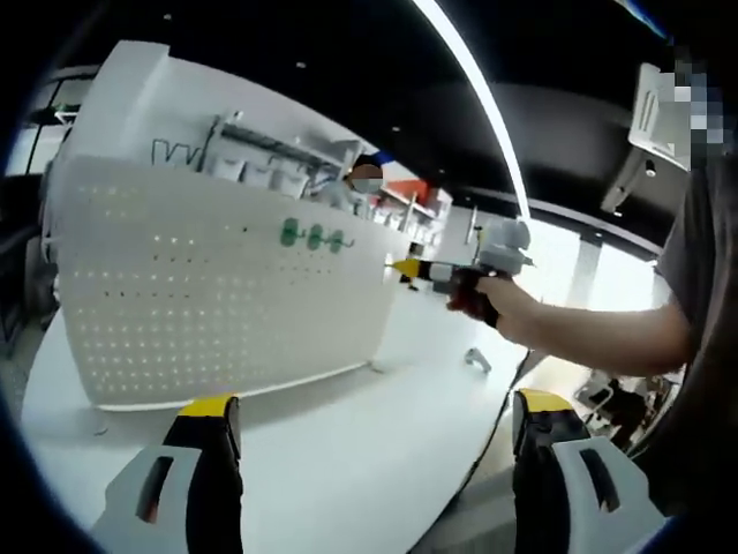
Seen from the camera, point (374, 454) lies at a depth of 0.346 meters.
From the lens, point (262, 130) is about 1.788 meters away.
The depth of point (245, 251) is 0.321 meters.
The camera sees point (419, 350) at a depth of 0.860 meters.
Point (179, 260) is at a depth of 0.248 meters.
